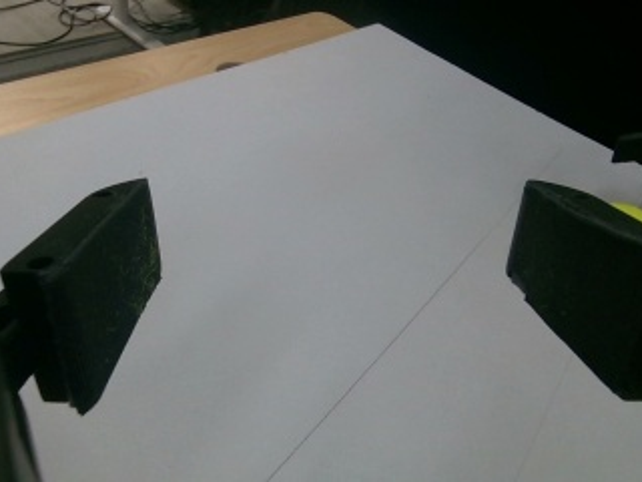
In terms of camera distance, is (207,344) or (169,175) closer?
(207,344)

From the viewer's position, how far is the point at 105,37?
5.826 feet

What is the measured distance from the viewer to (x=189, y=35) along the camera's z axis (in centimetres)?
190.9

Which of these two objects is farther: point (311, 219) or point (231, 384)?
point (311, 219)

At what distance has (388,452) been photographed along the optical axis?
0.725 feet

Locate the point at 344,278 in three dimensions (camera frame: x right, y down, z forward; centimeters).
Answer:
(1.5, 2.5, 29.2)

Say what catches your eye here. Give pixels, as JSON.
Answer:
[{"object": "ball", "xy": [640, 213]}]

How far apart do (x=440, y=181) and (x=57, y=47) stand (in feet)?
5.997

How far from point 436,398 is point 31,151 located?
315 mm

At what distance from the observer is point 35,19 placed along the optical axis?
68.64 inches

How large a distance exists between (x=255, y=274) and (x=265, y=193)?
0.078 m

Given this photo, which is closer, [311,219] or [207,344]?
[207,344]

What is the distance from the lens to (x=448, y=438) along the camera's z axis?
23.5cm

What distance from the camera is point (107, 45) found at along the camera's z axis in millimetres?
1742

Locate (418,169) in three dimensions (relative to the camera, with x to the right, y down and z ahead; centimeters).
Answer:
(8.8, -6.5, 39.9)

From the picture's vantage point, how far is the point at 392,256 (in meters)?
0.317

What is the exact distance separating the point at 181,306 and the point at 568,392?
243 mm

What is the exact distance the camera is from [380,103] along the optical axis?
1.537ft
